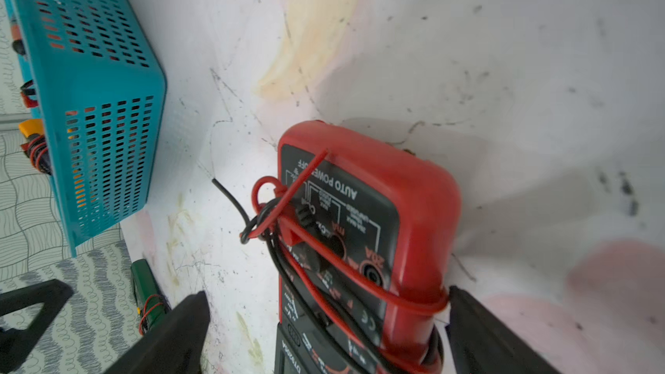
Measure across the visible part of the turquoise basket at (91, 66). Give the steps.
Actual size: about 11.5 cm
Opposite edges: (36, 91), (156, 59)
Size in the image = sqrt((156 - 36)^2 + (91 - 59)^2) = 124 px
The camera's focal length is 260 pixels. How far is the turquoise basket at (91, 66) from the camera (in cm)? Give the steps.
Depth = focal length * actual size / size in the image = 260 * 11.5 / 124 = 24.1 cm
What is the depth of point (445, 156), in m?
0.111
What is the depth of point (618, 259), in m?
0.082
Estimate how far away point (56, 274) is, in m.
0.607
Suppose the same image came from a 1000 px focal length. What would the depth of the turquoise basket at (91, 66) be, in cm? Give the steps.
Depth = focal length * actual size / size in the image = 1000 * 11.5 / 124 = 92.7 cm
